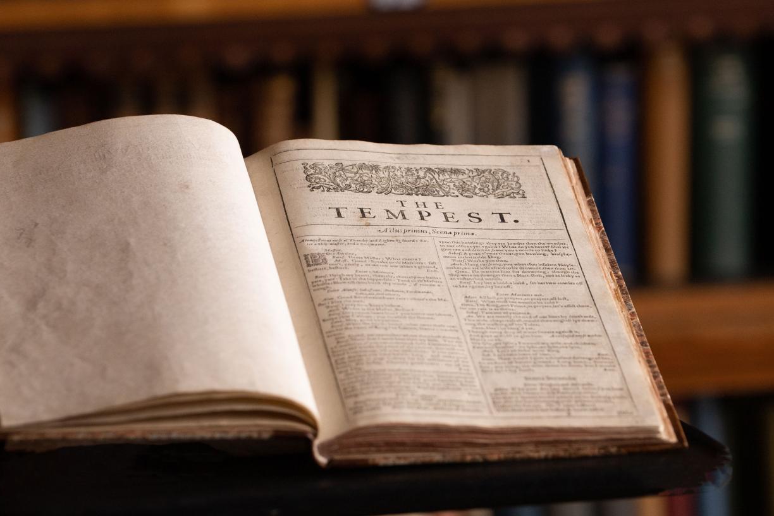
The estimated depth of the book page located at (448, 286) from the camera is 0.96 m.
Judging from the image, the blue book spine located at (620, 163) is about 0.25 m long.
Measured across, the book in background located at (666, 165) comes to 0.05 m.
